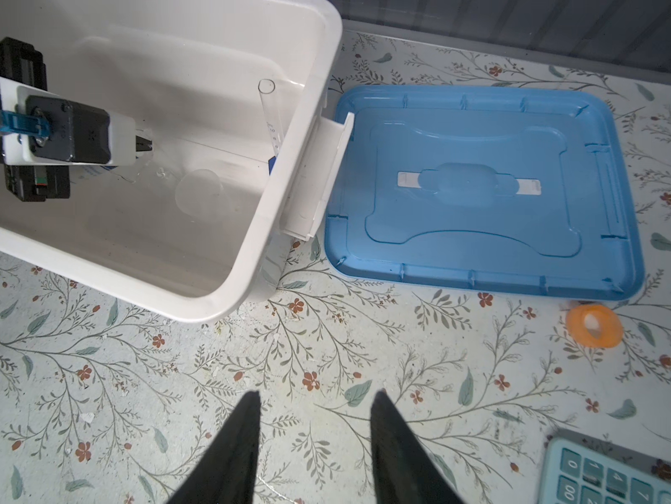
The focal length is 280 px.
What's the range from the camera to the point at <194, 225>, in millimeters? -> 343 mm
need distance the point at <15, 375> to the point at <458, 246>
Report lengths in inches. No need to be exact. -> 21 in
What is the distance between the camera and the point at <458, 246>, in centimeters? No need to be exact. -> 33 cm
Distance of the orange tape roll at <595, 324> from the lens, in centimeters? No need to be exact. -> 31 cm
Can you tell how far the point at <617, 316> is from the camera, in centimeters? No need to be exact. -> 30 cm
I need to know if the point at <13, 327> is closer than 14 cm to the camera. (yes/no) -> No
